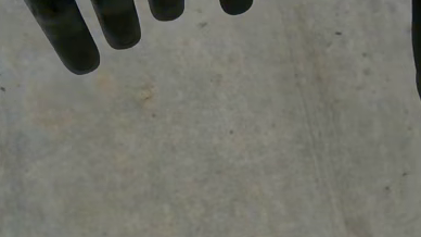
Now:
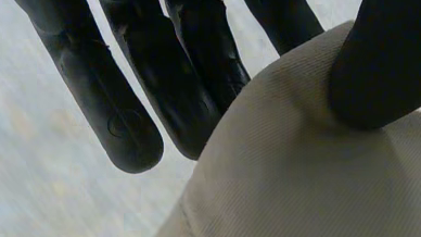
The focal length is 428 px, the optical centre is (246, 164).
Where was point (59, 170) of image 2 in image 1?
[125, 141]
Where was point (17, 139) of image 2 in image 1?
[96, 99]
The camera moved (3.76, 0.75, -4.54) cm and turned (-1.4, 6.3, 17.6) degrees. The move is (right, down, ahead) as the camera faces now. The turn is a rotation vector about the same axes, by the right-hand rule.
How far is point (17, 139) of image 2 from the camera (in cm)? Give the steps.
Match in image 1: (96, 99)
Lens distortion: small
Corrected for the turn = (96, 99) rotated by (1.4, -6.3, -17.6) degrees = (26, 143)
Disparity in x = 26 - 17 = 9 px, too small to triangulate
Estimated depth ~ 65.5 cm
